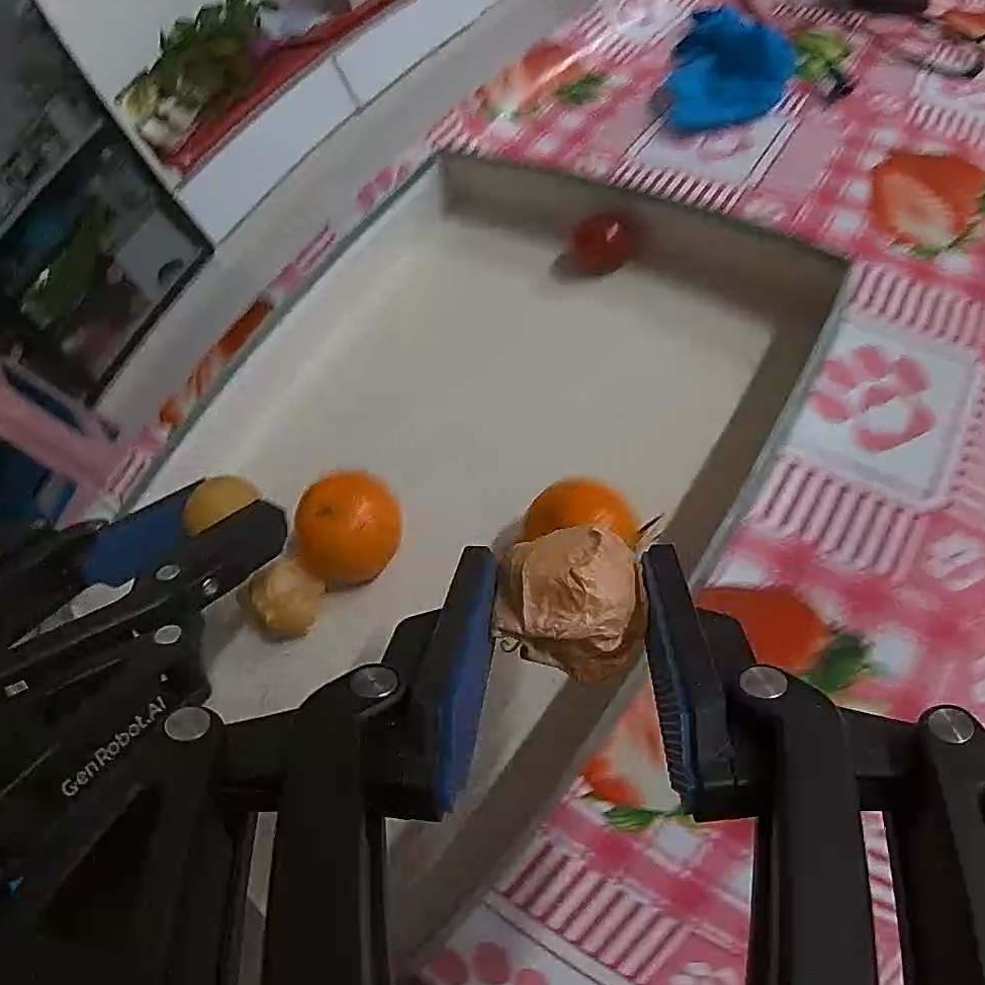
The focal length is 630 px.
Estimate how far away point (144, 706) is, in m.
0.092
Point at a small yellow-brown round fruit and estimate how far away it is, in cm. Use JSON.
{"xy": [216, 499], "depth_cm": 16.9}
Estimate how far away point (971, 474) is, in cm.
17.8
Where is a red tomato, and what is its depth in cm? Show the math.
Position in the image: (604, 243)
Edges: (571, 244), (638, 244)
Size in pixels = 638 - 571 = 67 px
Actual size ≈ 2.8 cm
Depth = focal length × actual size / size in pixels = 630 × 2.8 / 67 = 26.3 cm
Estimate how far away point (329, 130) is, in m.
1.480
